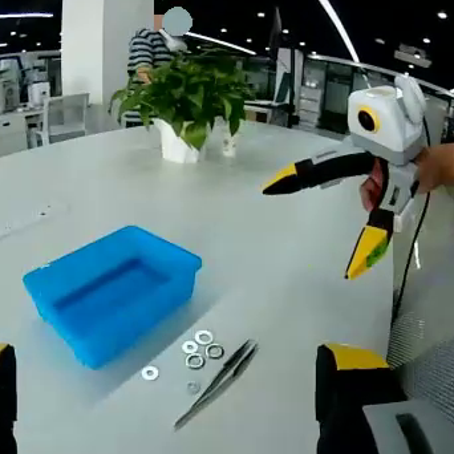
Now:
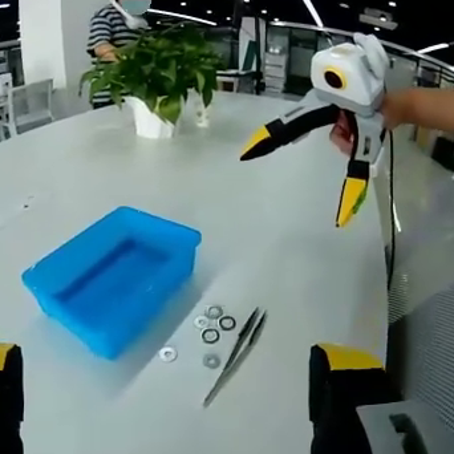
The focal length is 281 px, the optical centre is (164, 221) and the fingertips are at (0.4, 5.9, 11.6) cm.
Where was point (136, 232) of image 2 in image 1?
[141, 252]
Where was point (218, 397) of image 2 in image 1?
[192, 421]
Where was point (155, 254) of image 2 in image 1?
[156, 274]
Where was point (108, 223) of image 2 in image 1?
[115, 239]
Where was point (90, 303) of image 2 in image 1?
[86, 313]
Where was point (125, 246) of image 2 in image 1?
[130, 263]
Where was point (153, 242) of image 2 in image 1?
[155, 263]
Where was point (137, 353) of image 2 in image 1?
[121, 368]
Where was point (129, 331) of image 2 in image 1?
[116, 345]
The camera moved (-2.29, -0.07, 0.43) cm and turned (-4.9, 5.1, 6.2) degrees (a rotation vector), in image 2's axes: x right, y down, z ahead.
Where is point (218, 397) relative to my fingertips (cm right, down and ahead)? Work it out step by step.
In image 1: (192, 421)
Lens distortion: large, but it mostly cancels out here
Without the rotation = (192, 421) rotated by (4.9, -5.1, -6.2) degrees = (185, 383)
Disparity in x = 185 − 218 = -33 px
Pixels from centre = 185 − 164 = 21 px
Depth = (focal length × move right − pixels from centre × move ahead) / disparity = (281 × (-2.29) − 21 × 0.43) / (-33) = (-643.49 − 9.03) / (-33) = -652.52 / (-33) = 19.8 cm
Right of the camera ≈ 4.5 cm
Down from the camera ≈ 14.7 cm
From the fingertips = (right, down, depth) − fingertips = (4.5, 14.7, 19.8) − (0.4, 5.9, 11.6) = (4.1, 8.8, 8.2) cm
Would closing now pinch that exact spot? no
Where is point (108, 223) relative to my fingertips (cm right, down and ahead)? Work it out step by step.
In image 1: (115, 239)
Lens distortion: small
Without the rotation = (115, 239) rotated by (4.9, -5.1, -6.2) degrees = (90, 222)
Disparity in x = 90 − 108 = -18 px
Pixels from centre = 90 − 164 = -74 px
Depth = (focal length × move right − pixels from centre × move ahead) / disparity = (281 × (-2.29) − (-74) × 0.43) / (-18) = (-643.49 − (-31.82)) / (-18) = -611.67 / (-18) = 34.0 cm
Right of the camera ≈ -6.9 cm
Down from the camera ≈ 0.2 cm
From the fingertips = (right, down, depth) − fingertips = (-6.9, 0.2, 34.0) − (0.4, 5.9, 11.6) = (-7.3, -5.7, 22.4) cm
Would closing now pinch that exact spot? no
